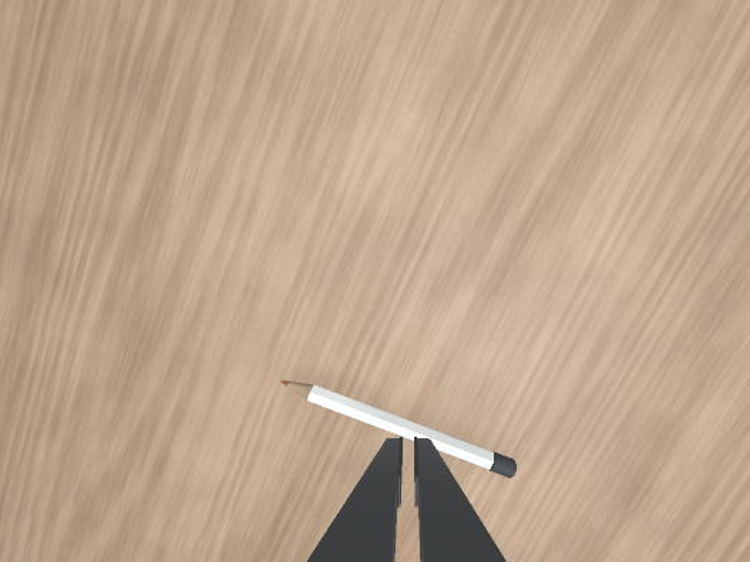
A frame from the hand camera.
Input: Estimate the gripper-frame move that brings the fingertips to the pencil. [metres]
Output: left 0.002 m; up 0.001 m; forward 0.016 m
Input: Pixel (57, 356) within 0.1 m of the fingers' ends?
Output: no
Input: Pixel (350, 152) — how much sideways and how much up or down to line up? [metres]
Output: left 0.023 m; up 0.116 m
Input: How far ahead, along the approach direction, is pixel (350, 152) from the gripper fingers? [metres]
Output: 0.007 m
